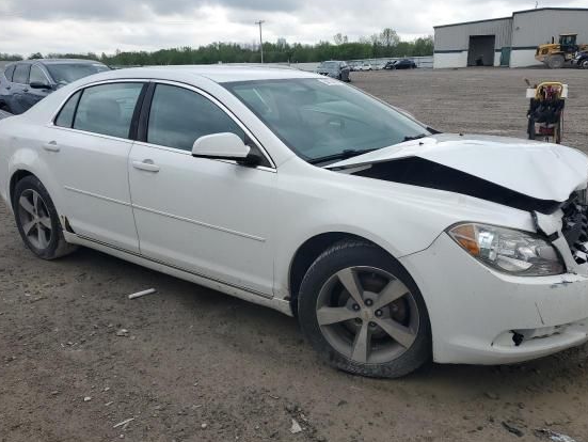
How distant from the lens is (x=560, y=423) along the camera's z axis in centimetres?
262

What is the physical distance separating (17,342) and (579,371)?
10.9 feet

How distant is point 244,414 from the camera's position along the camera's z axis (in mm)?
2800

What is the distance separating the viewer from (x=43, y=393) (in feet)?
10.0

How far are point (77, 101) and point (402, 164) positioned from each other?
2.79m

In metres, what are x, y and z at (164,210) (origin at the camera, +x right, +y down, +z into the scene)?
(-0.83, -0.07, 3.68)

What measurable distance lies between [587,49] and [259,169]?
1861 inches

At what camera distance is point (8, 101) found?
12686 millimetres

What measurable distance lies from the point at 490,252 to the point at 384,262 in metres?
0.51

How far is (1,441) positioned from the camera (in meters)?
2.70

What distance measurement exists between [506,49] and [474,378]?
213 feet

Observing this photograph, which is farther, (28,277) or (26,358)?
(28,277)

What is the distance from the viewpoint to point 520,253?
253cm

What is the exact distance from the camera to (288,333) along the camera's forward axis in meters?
3.59

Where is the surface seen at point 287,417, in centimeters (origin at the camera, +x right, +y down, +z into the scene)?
(-3, 95, 276)

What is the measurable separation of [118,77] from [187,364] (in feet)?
7.31

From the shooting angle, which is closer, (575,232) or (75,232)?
(575,232)

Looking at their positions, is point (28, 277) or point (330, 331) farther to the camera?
point (28, 277)

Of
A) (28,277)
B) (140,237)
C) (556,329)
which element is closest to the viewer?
(556,329)

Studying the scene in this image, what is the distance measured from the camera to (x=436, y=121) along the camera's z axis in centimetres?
1421

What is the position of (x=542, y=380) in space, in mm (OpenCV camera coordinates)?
(1307, 839, 2952)

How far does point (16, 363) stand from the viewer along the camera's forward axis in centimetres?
337

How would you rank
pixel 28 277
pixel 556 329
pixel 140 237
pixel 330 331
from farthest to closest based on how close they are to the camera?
pixel 28 277 > pixel 140 237 > pixel 330 331 > pixel 556 329
